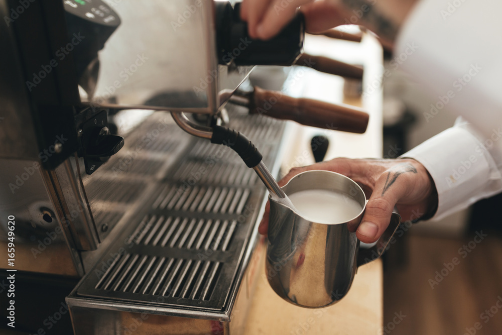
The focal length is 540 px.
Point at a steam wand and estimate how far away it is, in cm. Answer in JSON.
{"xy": [235, 145], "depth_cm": 45.2}
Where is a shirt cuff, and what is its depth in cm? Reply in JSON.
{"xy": [453, 168], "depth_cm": 59.9}
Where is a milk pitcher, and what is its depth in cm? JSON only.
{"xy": [318, 245], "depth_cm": 44.8}
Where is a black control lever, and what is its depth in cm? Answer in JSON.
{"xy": [98, 141], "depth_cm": 47.8}
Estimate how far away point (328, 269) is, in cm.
46.5
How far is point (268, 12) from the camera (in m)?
0.415
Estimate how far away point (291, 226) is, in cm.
45.3
